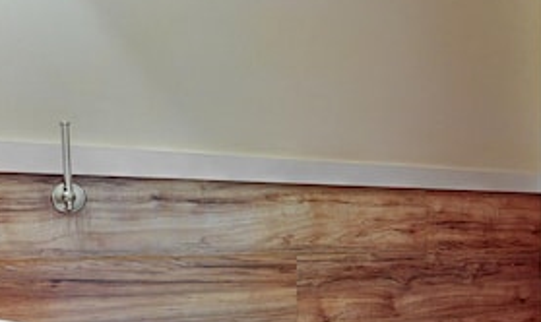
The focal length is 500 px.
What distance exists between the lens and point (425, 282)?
5.07 ft

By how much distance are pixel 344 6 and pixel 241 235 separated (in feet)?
2.43

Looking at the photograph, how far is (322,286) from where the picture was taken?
1.39 meters

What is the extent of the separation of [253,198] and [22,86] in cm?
60

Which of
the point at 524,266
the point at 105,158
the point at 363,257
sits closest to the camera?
the point at 105,158

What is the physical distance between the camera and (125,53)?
1.25 metres

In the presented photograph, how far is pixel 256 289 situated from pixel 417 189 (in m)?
0.61

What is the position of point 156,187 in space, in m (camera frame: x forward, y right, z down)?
(1.23, -0.28, 0.07)

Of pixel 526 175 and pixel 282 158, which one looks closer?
pixel 282 158

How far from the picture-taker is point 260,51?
1.40 m

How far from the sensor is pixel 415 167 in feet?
5.15

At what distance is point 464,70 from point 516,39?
277mm

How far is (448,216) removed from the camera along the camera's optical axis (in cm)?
162

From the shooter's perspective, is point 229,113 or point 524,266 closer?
point 229,113

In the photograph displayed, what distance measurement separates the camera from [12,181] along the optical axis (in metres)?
1.10

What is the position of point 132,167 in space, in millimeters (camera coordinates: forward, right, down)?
(1202, -327, 22)

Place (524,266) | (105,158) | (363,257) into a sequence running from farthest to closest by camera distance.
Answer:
(524,266), (363,257), (105,158)

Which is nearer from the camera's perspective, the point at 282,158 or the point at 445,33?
the point at 282,158

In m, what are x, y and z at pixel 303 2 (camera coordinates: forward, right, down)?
(1.48, 0.09, -0.43)

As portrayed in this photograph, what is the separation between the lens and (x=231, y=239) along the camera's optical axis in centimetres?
129

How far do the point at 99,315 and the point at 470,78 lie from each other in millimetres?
1364

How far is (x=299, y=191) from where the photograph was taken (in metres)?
1.39

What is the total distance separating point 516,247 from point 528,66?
2.10 ft
